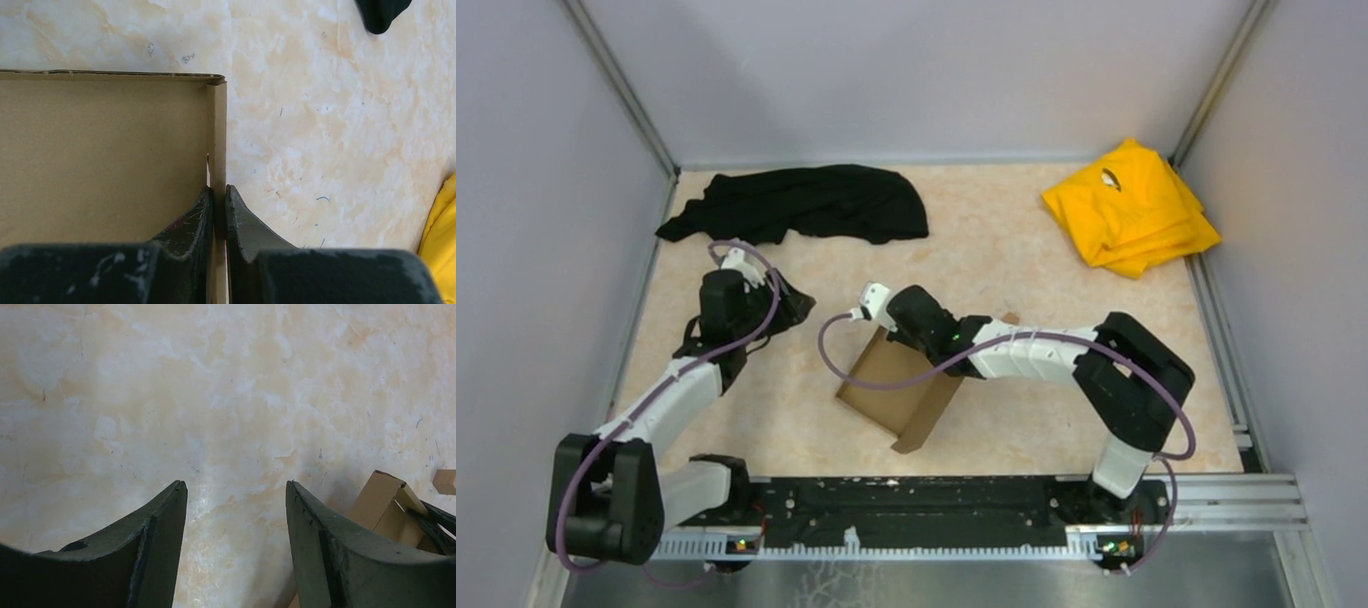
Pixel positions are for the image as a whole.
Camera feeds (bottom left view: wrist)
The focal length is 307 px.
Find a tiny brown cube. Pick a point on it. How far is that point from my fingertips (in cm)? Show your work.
Where the fingertips would meet: at (235, 489), depth: about 14.9 cm
Tiny brown cube: at (449, 481), depth: about 39.2 cm
Forward = object depth - fingertip depth = 39.2 - 14.9 = 24.3 cm
Right of the fingertips: about 27.8 cm
Down from the fingertips: about 2.2 cm
Total distance = sqrt(forward^2 + right^2 + down^2) = sqrt(24.3^2 + 27.8^2 + 2.2^2) = 37.0 cm
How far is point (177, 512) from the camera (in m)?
0.125
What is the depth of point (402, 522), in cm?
29.9
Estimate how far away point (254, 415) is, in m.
0.268
